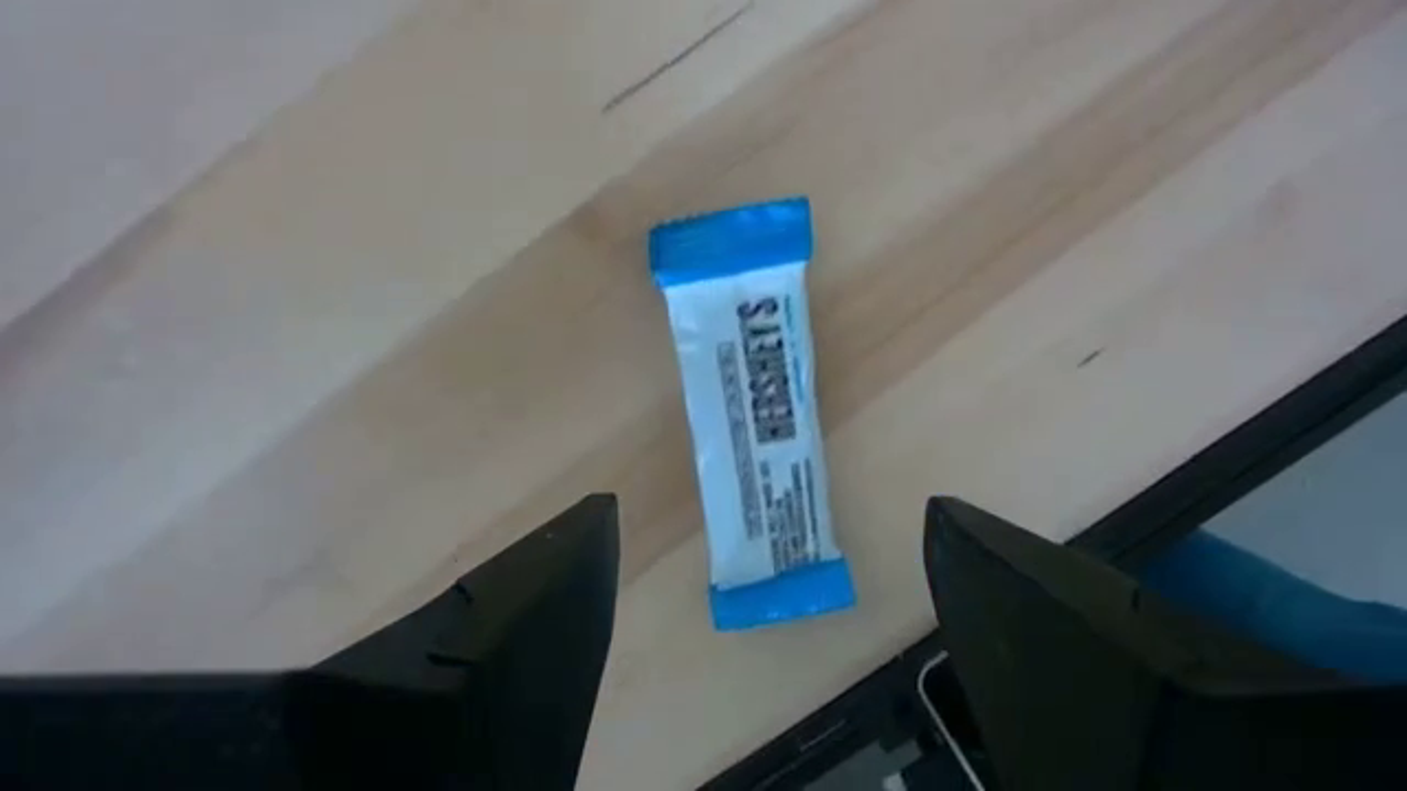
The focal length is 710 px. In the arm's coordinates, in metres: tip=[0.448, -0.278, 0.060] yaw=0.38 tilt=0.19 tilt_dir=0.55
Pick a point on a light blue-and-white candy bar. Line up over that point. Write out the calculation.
Light blue-and-white candy bar: pixel (759, 418)
Spot straight below the gripper: (718, 427)
Gap right in the image ≈ 0.008 m
Gap up in the image ≈ 0.002 m
Image right, in the arm's axes = (cos(yaw), sin(yaw)) = (cos(0.38), sin(0.38)) = (0.929, 0.371)
Image up, in the arm's axes = (-sin(yaw), cos(yaw)) = (-0.371, 0.929)
Move = gap right * image right + gap up * image up = 0.008 * (0.929, 0.371) + 0.002 * (-0.371, 0.929) = (0.007, 0.005) m
Goal = tip + move = (0.448, -0.278) + (0.007, 0.005) = (0.455, -0.273) m
Distance to move = sqrt(0.007^2 + 0.005^2) = 0.009 m
Already lined up (within 0.02 m)? 0.009 < 0.02, so yes
